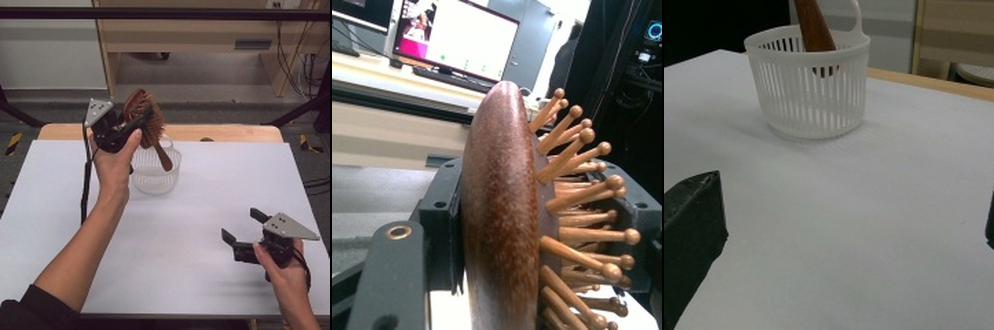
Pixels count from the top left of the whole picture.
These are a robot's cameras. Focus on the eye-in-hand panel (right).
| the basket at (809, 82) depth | 0.285 m |
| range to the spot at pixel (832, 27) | 1.640 m |
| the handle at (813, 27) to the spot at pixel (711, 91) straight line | 0.231 m |
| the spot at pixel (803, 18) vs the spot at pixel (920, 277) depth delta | 0.121 m |
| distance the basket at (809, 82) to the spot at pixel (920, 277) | 0.194 m |
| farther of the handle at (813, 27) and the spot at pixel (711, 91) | the spot at pixel (711, 91) |
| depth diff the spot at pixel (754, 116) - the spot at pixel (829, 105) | 0.083 m |
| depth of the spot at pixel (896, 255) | 0.201 m |
